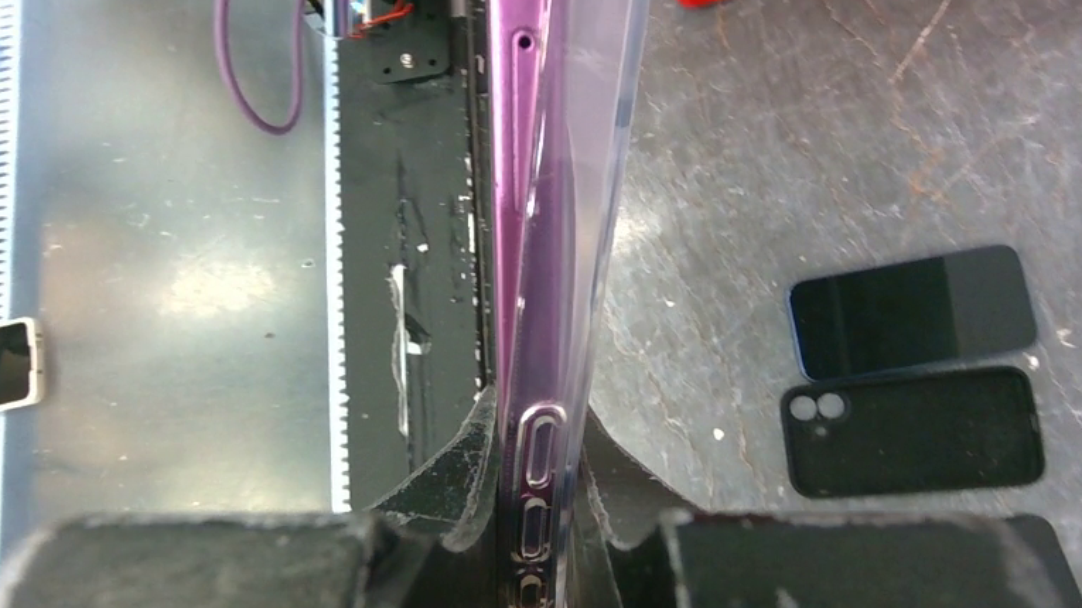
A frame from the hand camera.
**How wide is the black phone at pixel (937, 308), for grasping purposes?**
68 millimeters.

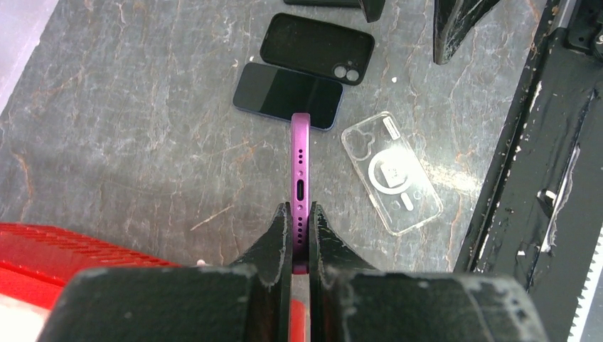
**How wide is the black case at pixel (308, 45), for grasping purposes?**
78 millimeters.

